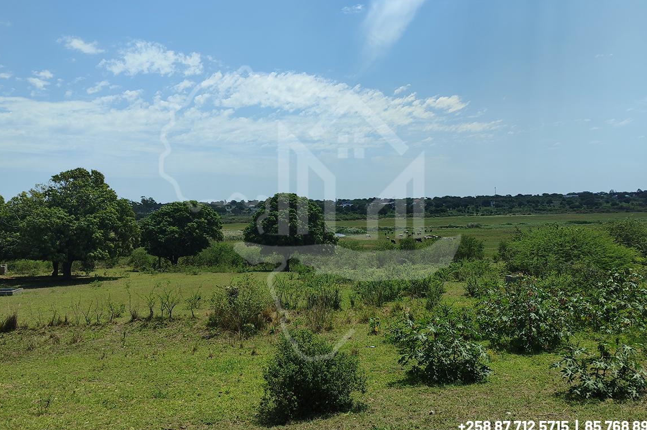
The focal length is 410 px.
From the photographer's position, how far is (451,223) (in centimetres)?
7200

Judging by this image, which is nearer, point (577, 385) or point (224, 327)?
point (577, 385)

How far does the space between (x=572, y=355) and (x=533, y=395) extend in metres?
0.92

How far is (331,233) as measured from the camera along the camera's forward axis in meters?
31.1

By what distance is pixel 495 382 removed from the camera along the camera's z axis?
6.79m

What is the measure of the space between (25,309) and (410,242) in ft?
72.8

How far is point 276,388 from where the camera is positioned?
19.7 feet

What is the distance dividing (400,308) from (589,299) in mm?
5235

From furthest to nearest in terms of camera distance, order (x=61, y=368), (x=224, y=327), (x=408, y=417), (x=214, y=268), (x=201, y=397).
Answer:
(x=214, y=268) > (x=224, y=327) > (x=61, y=368) > (x=201, y=397) > (x=408, y=417)

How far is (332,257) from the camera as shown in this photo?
27.9 meters

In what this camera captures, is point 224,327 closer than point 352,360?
No

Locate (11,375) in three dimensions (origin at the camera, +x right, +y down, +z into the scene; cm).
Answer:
(-664, 341, 877)

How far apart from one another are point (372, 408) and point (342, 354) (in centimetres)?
85

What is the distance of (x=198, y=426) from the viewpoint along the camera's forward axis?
5940mm

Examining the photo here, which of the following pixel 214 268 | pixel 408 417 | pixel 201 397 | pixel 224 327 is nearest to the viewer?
pixel 408 417

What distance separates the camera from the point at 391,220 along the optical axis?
59.0 meters

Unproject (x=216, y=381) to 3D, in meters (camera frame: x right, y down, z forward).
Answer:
(-2.09, 3.26, 8.08)

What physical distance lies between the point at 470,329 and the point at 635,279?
6563 millimetres

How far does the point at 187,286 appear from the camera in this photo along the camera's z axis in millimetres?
20629

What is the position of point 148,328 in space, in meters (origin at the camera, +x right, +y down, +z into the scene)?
(-5.14, 3.34, 12.13)

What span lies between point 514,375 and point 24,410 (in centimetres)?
823

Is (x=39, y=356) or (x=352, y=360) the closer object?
(x=352, y=360)

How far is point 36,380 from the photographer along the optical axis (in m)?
8.39
